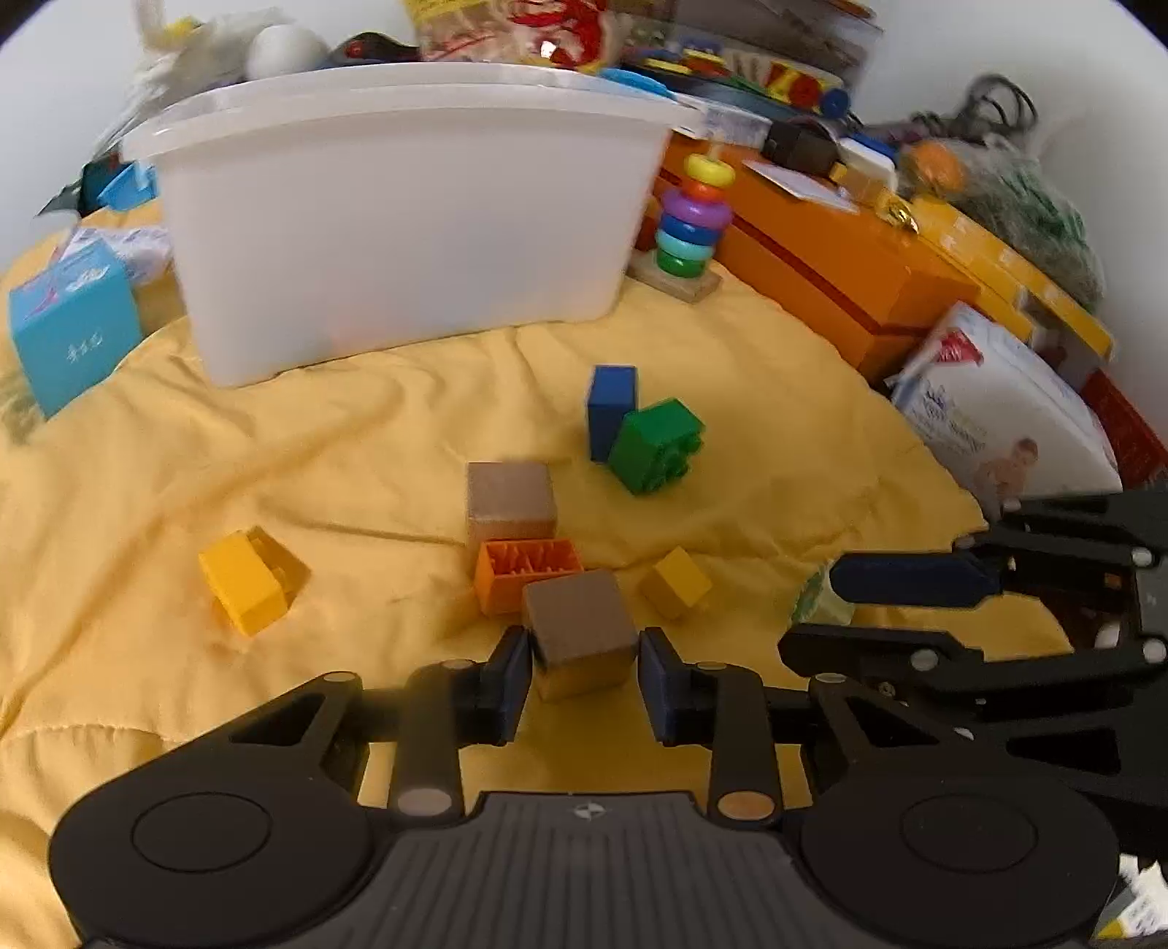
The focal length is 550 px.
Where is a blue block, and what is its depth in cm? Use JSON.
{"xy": [612, 420], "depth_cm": 22.1}
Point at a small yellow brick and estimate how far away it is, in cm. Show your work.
Location: (676, 582)
Edge pixels: (653, 608), (697, 564)
Span in pixels = sqrt((697 - 653)^2 + (608 - 564)^2) = 62 px
Physical span ≈ 2.2 cm
Depth = focal length * physical span / span in pixels = 550 * 2.2 / 62 = 19.5 cm
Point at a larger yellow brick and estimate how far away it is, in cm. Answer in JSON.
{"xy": [252, 581], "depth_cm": 15.2}
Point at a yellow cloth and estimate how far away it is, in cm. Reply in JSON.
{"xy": [220, 468], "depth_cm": 18.2}
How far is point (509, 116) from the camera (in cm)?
18.1
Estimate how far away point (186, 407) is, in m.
0.202
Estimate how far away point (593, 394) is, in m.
0.219
